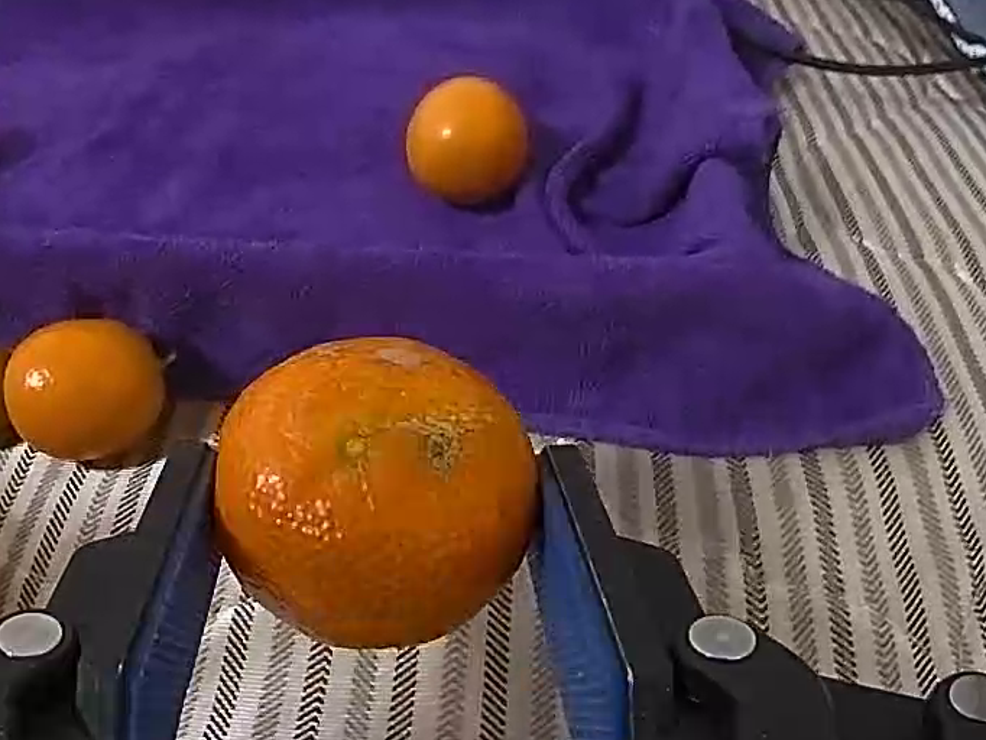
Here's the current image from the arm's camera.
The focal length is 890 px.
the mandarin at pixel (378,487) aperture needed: 4.1 cm
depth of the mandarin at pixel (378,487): 10.0 cm
